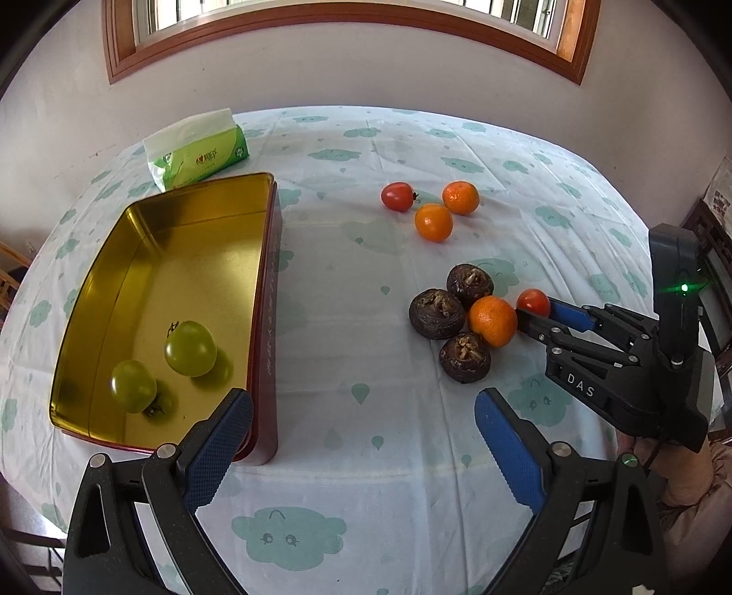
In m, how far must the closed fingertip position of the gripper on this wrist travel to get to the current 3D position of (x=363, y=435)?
0.05

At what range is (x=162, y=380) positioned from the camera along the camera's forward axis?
16.6 cm

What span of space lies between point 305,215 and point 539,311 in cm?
23.4

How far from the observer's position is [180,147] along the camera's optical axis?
25.8 cm

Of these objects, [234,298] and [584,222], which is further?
[584,222]

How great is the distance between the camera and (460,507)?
13.6 cm

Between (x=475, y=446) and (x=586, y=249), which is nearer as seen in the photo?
(x=475, y=446)

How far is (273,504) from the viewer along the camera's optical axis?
133 millimetres

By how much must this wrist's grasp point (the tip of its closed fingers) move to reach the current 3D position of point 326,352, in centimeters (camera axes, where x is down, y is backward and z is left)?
(-0.6, -6.1, 2.6)

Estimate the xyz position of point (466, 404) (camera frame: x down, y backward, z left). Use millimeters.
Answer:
(63, -175, -70)

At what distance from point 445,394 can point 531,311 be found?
0.318ft

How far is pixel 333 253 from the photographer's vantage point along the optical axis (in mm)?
241

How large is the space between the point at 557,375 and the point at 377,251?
0.578 feet

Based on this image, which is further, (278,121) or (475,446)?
(278,121)

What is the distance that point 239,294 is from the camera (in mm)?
212

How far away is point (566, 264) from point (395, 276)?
0.688ft

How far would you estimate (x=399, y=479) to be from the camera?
14.7 centimetres

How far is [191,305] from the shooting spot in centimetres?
20.3

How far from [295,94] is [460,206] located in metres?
0.68

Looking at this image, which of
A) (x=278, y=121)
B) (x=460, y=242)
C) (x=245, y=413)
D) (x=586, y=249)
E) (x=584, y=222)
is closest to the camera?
(x=245, y=413)

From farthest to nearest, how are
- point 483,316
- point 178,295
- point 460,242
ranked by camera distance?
point 460,242, point 178,295, point 483,316

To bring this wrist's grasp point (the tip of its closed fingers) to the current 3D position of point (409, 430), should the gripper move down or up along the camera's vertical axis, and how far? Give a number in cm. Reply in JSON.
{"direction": "down", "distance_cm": 4.0}

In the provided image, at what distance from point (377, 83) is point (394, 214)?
0.63m

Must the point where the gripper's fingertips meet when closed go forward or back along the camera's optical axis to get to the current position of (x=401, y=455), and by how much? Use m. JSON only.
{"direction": "forward", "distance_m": 0.025}

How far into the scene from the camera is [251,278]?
0.22 meters

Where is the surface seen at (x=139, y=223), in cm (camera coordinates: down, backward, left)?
(-9.6, -22.3, 24.4)

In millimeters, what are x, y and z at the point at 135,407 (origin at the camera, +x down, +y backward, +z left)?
(64, -133, 152)
